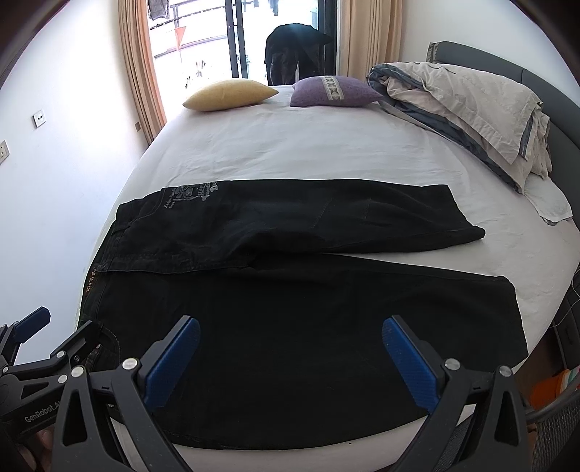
What's the distance to point <444, 227> from the camera position?
0.346m.
Is point <237, 131> at a shallower depth than point <389, 281>?
No.
What's the range from the camera to point <415, 279>?
0.284m.
Point <427, 302> and point <109, 199>: which one is nearer to the camera?
Point <427, 302>.
